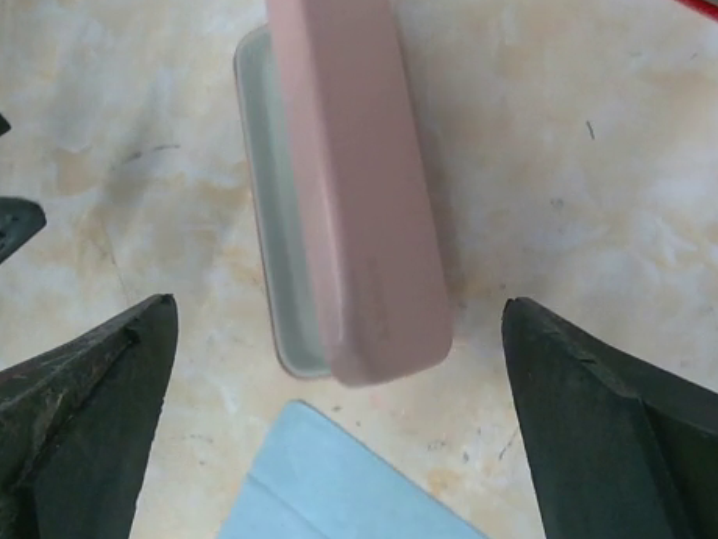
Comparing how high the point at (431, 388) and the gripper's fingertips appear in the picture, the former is lower.
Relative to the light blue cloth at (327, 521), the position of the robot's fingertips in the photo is higher.
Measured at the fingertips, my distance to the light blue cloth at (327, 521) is 16 centimetres.
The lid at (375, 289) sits 4 centimetres from the gripper's fingertips.
